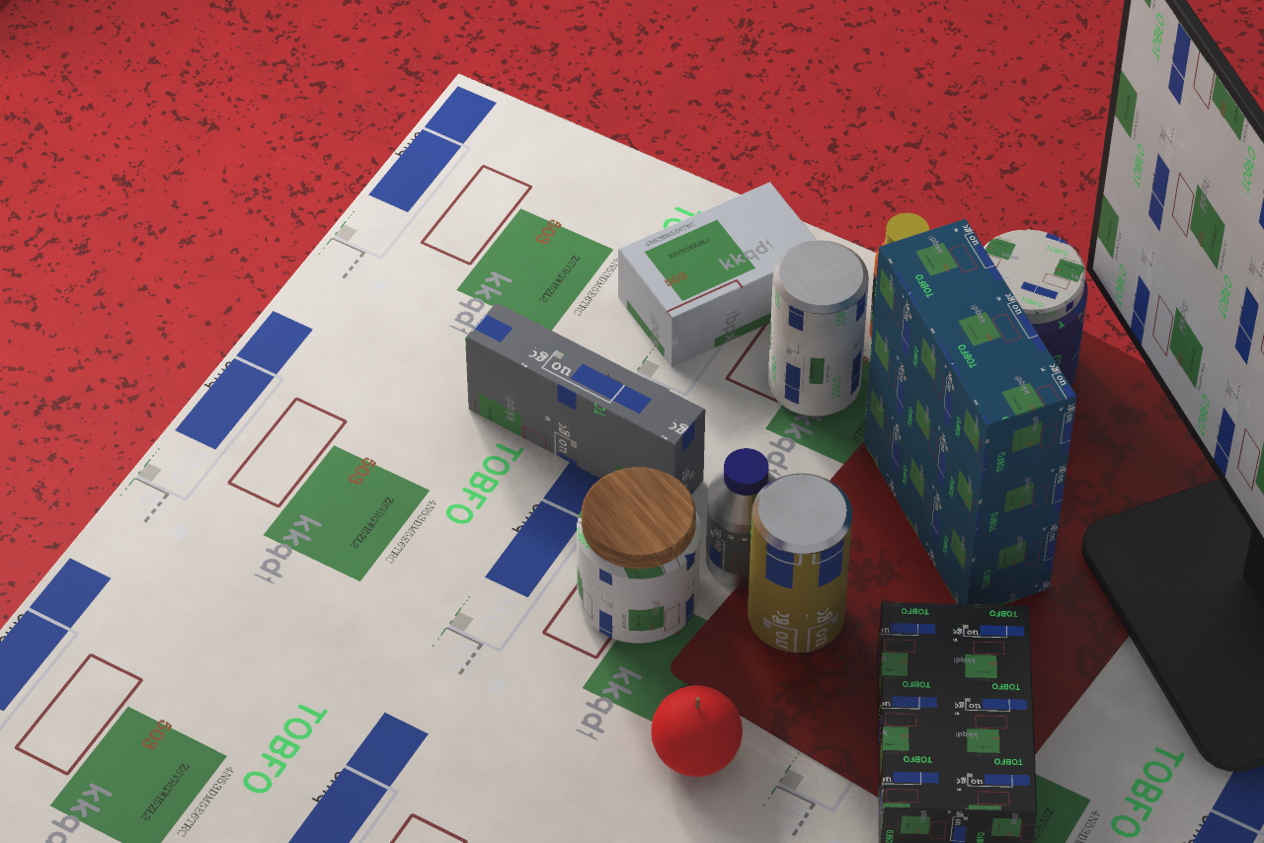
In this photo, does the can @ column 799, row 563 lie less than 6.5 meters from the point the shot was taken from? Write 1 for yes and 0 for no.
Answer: 1
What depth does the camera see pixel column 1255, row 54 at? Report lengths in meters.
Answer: 4.10 meters
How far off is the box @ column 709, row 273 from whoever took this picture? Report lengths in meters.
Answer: 2.85 meters
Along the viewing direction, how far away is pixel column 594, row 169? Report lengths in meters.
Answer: 2.98 meters
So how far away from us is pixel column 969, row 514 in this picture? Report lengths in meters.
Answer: 2.65 meters
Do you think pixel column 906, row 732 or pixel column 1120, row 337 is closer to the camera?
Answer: Pixel column 906, row 732
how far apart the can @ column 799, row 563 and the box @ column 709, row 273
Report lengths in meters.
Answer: 0.30 meters
